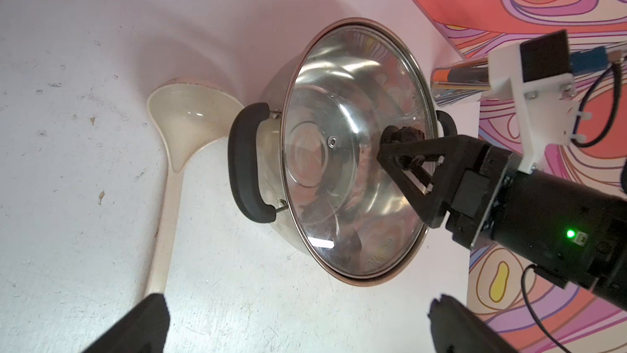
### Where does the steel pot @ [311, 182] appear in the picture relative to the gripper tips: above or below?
above

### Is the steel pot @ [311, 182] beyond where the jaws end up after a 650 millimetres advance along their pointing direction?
no

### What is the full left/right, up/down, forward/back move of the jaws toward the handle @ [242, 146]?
41 millimetres to the left, 5 millimetres up, 114 millimetres forward

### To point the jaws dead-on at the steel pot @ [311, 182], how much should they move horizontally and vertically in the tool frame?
16 millimetres to the right, 118 millimetres down

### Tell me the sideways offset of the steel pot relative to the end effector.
16 millimetres to the right

